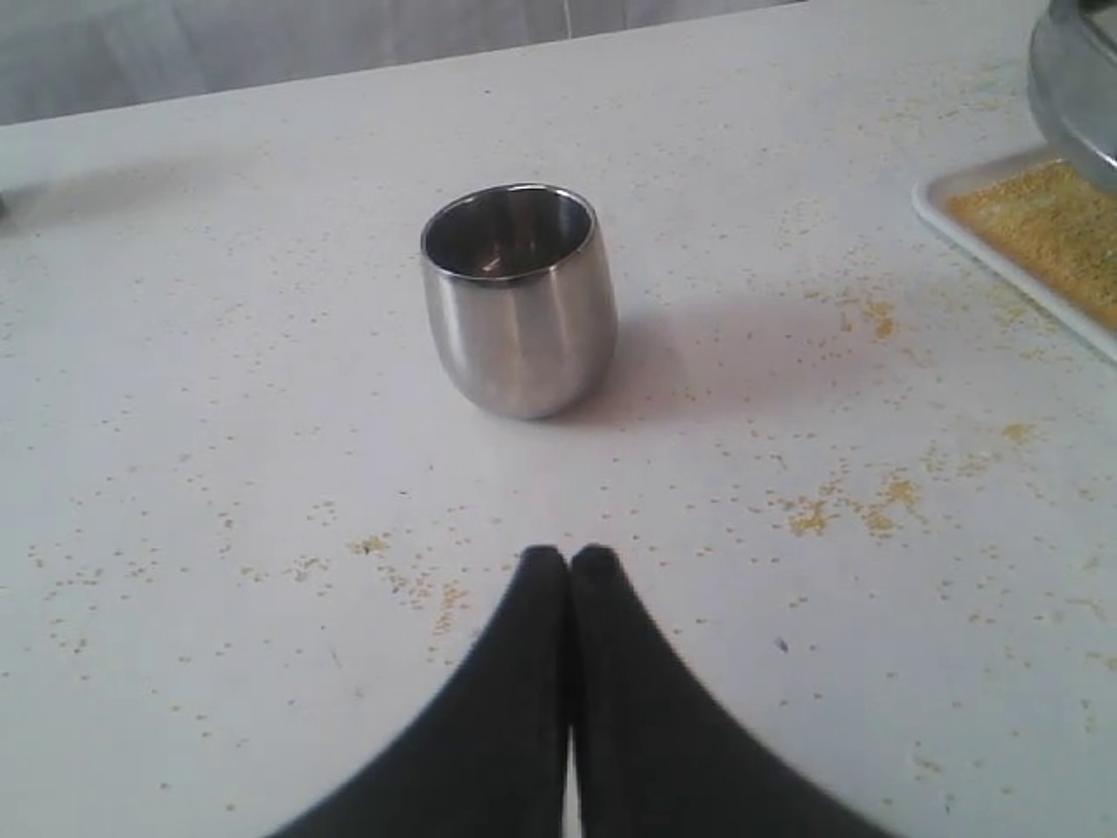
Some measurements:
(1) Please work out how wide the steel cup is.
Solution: Around 7.2 centimetres, I'd say.
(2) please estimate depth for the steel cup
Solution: Approximately 30.4 centimetres.
